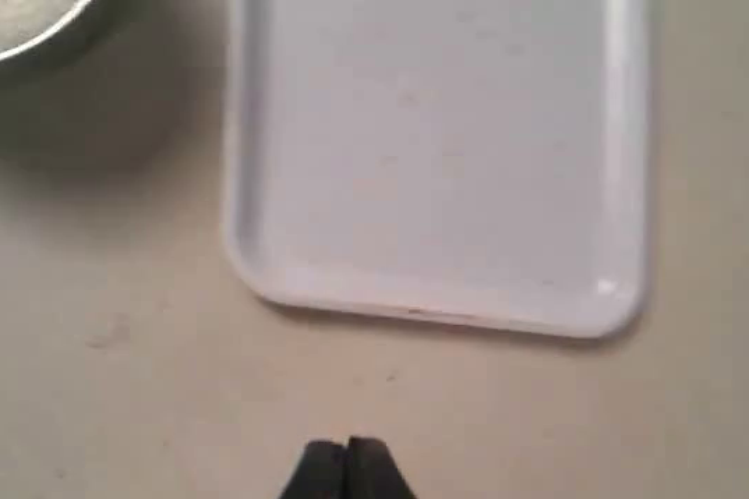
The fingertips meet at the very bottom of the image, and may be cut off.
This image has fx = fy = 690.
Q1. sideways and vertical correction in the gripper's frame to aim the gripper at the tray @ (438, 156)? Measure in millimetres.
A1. right 45 millimetres, up 25 millimetres

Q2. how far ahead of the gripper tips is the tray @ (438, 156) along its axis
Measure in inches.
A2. 9.0 inches

